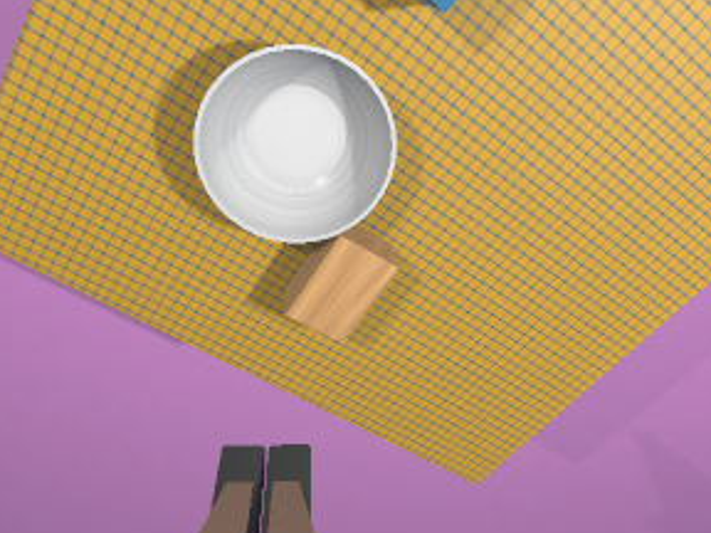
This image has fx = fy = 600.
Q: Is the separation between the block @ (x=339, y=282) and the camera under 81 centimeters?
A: Yes.
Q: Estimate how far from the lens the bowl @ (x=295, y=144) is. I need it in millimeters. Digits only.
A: 423
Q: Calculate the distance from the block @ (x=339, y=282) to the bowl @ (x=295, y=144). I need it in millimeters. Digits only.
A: 103
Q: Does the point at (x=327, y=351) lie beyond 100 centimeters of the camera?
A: No.
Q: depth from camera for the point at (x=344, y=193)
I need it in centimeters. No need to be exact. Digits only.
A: 43
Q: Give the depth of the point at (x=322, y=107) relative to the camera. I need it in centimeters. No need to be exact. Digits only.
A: 41
